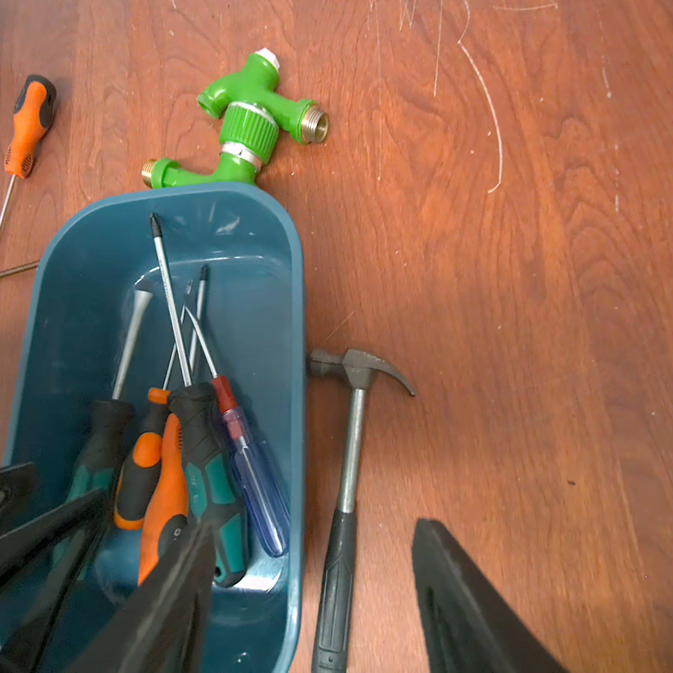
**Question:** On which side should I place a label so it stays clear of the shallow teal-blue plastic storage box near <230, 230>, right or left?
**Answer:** right

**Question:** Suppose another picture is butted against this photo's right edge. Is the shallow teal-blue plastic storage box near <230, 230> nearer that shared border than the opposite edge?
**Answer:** no

